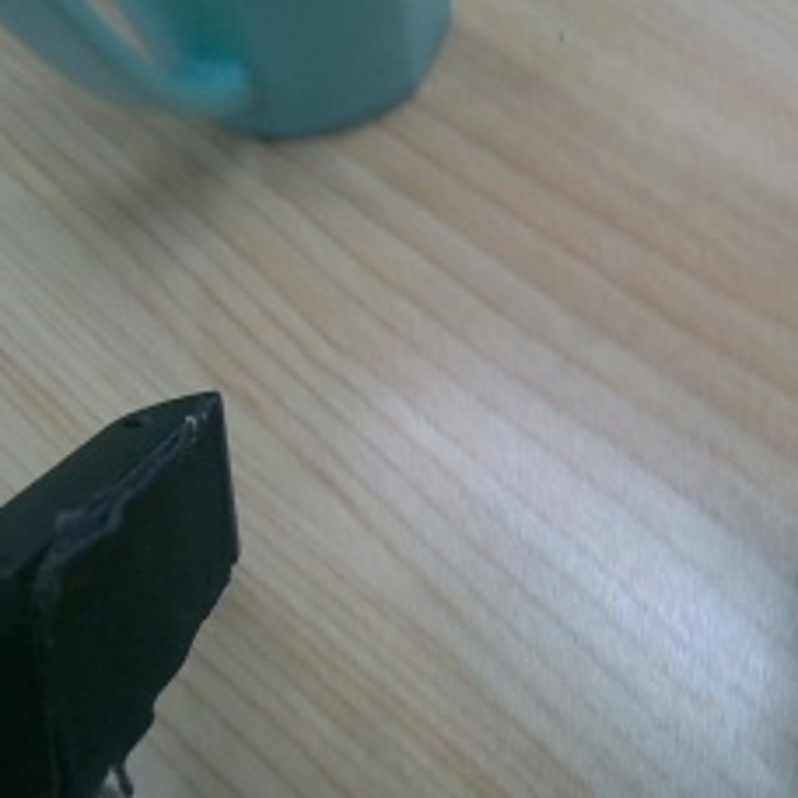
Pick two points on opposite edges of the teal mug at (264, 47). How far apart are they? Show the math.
Actual span ≈ 8.5 cm
Edge pixels: (29, 47), (435, 47)
Span in the image = 435 − 29 = 406 px
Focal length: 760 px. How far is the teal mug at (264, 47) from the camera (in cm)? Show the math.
Depth = focal length × actual span / span in the image = 760 × 8.5 / 406 = 15.9 cm
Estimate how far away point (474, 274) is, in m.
0.153
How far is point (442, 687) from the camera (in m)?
0.115
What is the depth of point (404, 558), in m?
0.125
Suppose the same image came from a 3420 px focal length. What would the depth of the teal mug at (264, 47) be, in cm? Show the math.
Depth = focal length × actual span / span in the image = 3420 × 8.5 / 406 = 71.6 cm
